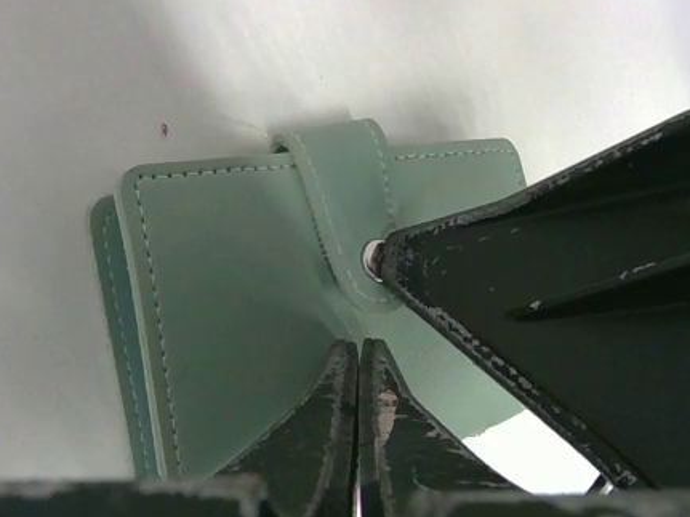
For this image, determine the depth of the spot at (x=516, y=181). Measure in millimetres. -> Approximately 189 millimetres
How far away does the spot at (x=431, y=383) sit from the point where this was shot in millimetres? -> Approximately 176 millimetres
What is the depth value of the spot at (x=119, y=383) in millimetres? -> Approximately 137 millimetres
Now find how far the spot at (x=93, y=276) is from the spot at (x=119, y=383). Measure in millimetres. -> Approximately 22 millimetres
What's the distance from my viewpoint to the spot at (x=69, y=245) in millimetres? -> Approximately 131 millimetres
What's the 3D distance the spot at (x=538, y=295) to the spot at (x=516, y=181) in millimetres? -> Approximately 72 millimetres
Depth to the spot at (x=538, y=295), please. Measure in millimetres. -> Approximately 124 millimetres
how far away is the spot at (x=55, y=364) from the camera in this shot
Measure in millimetres. -> Approximately 130 millimetres
